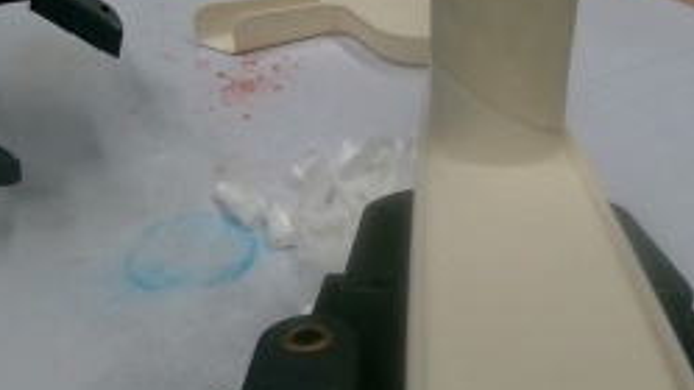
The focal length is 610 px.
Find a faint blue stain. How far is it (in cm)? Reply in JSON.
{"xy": [193, 252], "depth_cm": 23.2}
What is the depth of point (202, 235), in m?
0.239
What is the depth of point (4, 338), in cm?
19.9
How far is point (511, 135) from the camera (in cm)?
11.1
